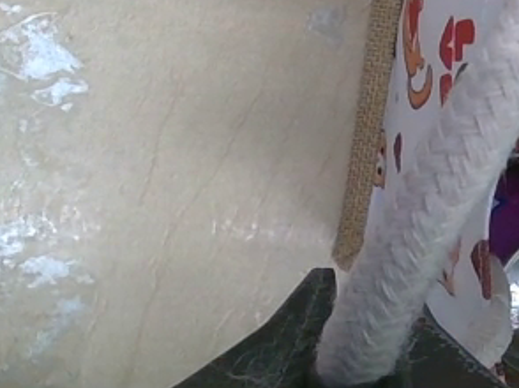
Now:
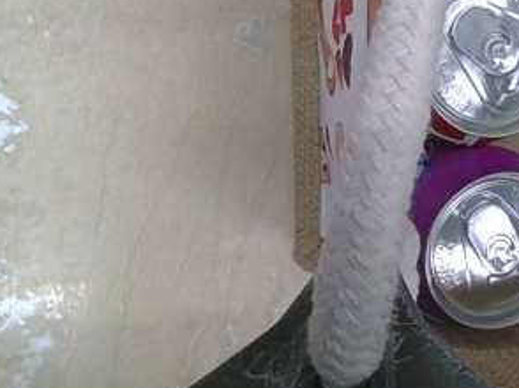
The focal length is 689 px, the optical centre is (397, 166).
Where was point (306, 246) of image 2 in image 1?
[347, 245]
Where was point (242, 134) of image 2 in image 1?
[302, 125]
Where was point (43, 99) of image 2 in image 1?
[107, 61]
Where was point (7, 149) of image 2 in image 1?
[64, 107]
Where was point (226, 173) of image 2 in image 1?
[279, 162]
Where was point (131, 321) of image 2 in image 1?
[161, 296]
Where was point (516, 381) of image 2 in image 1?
out of view
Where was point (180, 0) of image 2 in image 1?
out of view
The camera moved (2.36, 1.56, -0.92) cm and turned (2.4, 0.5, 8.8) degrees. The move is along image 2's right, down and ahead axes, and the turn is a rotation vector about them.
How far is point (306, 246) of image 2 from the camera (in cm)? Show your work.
Match in image 1: (347, 245)
Lens distortion: small
Corrected for the turn = (347, 245) rotated by (-2.4, -0.5, -8.8) degrees = (356, 282)
Disparity in x = 356 − 306 = 50 px
Pixels from centre = 356 − 397 = -41 px
Depth = (focal length × move right − pixels from centre × move ahead) ÷ disparity = (689 × 2.36 − (-41) × (-0.92)) ÷ 50 = (1626.04 − 37.72) ÷ 50 = 1588.32 ÷ 50 = 31.8 cm
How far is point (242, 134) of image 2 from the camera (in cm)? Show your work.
Match in image 1: (302, 125)
Lens distortion: small
Corrected for the turn = (302, 125) rotated by (-2.4, -0.5, -8.8) degrees = (293, 169)
Disparity in x = 293 − 242 = 51 px
Pixels from centre = 293 − 397 = -104 px
Depth = (focal length × move right − pixels from centre × move ahead) ÷ disparity = (689 × 2.36 − (-104) × (-0.92)) ÷ 51 = (1626.04 − 95.68) ÷ 51 = 1530.36 ÷ 51 = 30.0 cm
